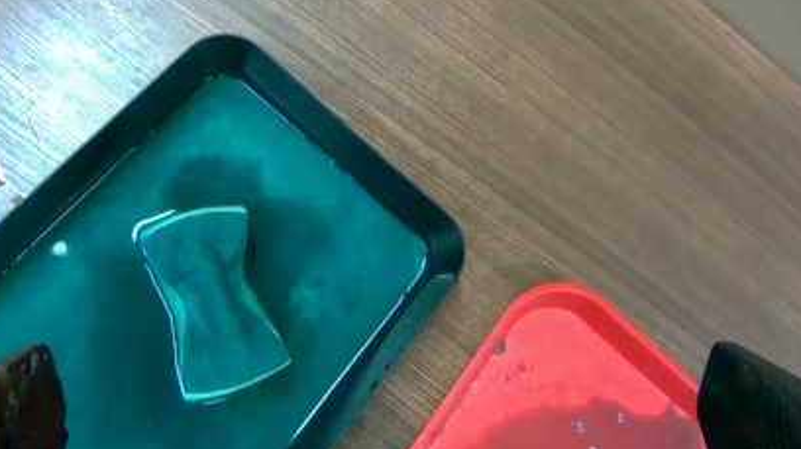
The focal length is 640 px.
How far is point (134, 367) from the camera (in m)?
0.32
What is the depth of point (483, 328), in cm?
37.8
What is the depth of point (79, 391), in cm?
31.2
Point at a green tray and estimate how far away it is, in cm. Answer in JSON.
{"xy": [334, 261], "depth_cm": 36.1}
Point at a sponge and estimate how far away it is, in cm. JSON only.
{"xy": [211, 299], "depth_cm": 31.2}
